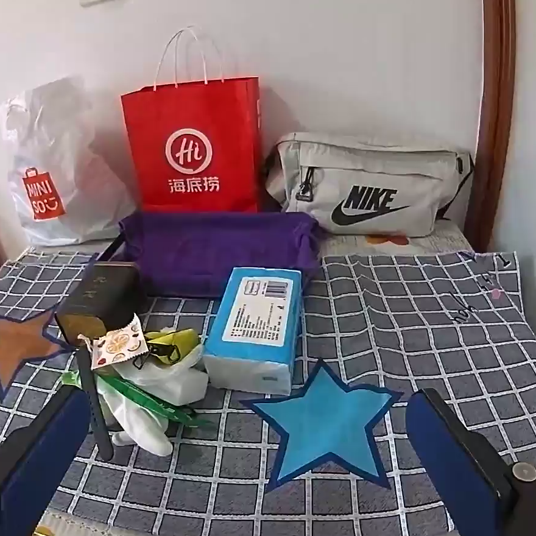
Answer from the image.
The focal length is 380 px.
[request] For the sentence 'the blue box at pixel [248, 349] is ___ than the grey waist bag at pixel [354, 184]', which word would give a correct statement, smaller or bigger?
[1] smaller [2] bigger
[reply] [1] smaller
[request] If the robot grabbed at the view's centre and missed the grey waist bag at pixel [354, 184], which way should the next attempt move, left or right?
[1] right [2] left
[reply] [1] right
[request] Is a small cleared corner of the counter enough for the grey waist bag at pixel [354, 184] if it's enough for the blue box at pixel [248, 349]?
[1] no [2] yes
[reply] [1] no
